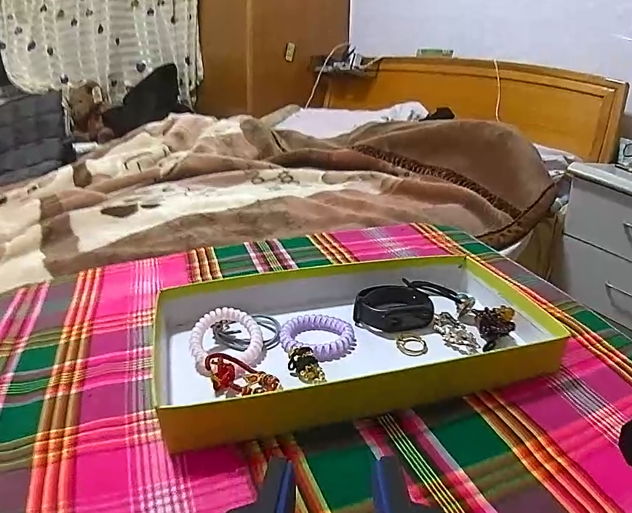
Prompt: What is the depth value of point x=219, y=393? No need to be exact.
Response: Close to 27 centimeters.

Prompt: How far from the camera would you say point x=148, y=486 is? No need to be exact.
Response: Close to 20 centimeters.

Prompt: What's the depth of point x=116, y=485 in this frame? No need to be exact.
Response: Roughly 20 centimeters from the viewpoint.

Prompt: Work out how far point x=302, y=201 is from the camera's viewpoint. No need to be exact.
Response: 90 centimeters.

